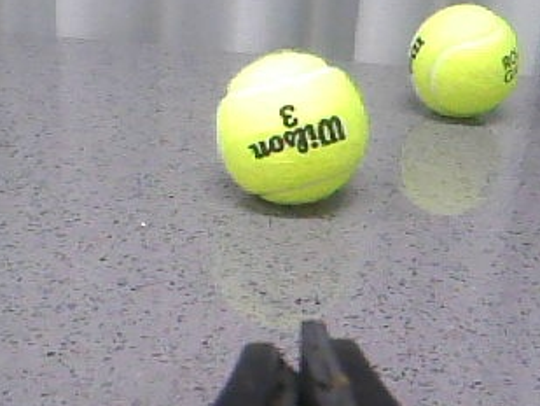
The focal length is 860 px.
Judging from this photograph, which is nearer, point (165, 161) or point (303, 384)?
point (303, 384)

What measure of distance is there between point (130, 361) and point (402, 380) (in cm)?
8.5

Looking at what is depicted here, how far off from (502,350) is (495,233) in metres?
0.097

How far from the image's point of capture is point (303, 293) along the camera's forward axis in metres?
0.315

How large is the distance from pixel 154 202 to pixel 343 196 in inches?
3.42

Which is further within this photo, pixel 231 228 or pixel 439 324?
pixel 231 228

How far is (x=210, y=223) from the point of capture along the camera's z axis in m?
0.364

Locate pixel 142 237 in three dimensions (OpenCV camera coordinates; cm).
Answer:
(-5.2, 1.4, 34.9)

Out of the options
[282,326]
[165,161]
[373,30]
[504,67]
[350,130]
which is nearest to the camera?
[282,326]

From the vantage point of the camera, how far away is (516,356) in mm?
284

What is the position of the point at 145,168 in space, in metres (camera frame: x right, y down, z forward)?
(-0.060, -0.017, 0.419)

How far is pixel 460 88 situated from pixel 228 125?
18.9 cm

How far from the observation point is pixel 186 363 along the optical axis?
270mm

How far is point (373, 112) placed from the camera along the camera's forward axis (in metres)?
0.530

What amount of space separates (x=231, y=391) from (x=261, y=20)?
21.88 inches

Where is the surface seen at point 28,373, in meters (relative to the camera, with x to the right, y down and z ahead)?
(-0.072, 0.051, 0.262)

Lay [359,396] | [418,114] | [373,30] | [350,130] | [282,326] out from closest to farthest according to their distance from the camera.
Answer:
1. [359,396]
2. [282,326]
3. [350,130]
4. [418,114]
5. [373,30]

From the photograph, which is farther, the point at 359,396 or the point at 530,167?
the point at 530,167

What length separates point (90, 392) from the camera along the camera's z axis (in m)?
0.254

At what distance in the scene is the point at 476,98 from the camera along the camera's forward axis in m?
0.499

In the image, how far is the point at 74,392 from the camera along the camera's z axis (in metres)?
0.254

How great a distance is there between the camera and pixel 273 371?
0.100m

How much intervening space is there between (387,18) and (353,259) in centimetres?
32.2
